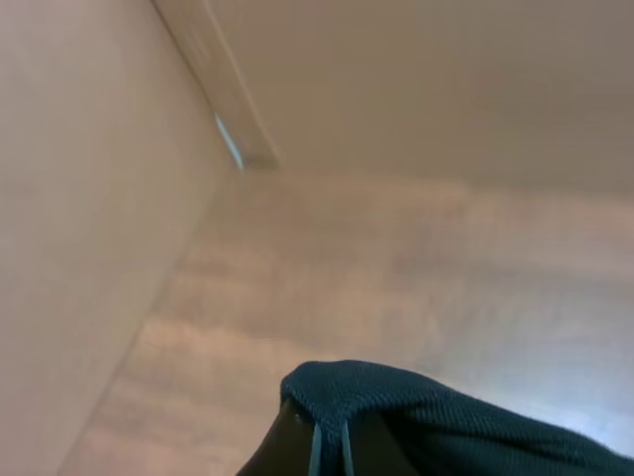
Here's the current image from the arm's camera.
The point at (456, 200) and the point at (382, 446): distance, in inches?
29.6
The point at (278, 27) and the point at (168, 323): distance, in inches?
20.0
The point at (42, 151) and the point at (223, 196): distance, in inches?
14.9
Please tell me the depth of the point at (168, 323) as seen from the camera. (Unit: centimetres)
74.4
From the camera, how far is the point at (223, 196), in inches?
35.5
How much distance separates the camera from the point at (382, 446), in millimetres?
61
